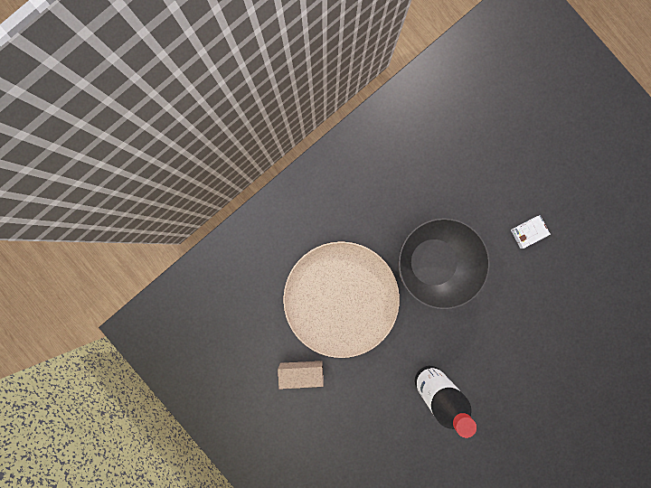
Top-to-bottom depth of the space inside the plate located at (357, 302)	0.9 inches
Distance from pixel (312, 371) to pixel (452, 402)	9.8 inches
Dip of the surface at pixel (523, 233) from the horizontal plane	0 degrees
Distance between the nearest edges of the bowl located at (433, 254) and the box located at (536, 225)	3.7 inches
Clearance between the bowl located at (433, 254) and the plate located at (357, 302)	0.6 inches
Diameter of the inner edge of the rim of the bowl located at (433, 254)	6.3 inches
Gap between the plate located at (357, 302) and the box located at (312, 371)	0.8 inches
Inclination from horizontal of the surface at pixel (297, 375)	0 degrees
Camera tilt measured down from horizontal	89 degrees
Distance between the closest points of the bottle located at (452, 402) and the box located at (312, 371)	7.2 inches
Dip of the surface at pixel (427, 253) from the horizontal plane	0 degrees
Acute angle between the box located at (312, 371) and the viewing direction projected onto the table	88 degrees
